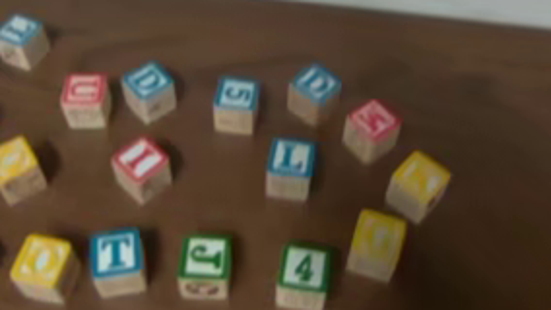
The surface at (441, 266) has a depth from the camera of 43.6 centimetres.
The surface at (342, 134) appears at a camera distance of 49.4 centimetres.
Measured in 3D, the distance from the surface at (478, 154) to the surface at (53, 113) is 33.4 centimetres.
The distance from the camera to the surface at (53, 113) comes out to 49.6 centimetres.
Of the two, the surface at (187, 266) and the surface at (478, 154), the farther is the surface at (478, 154).
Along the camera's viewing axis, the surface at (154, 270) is 42.6 centimetres out.
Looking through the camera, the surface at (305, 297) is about 40.0 centimetres away.
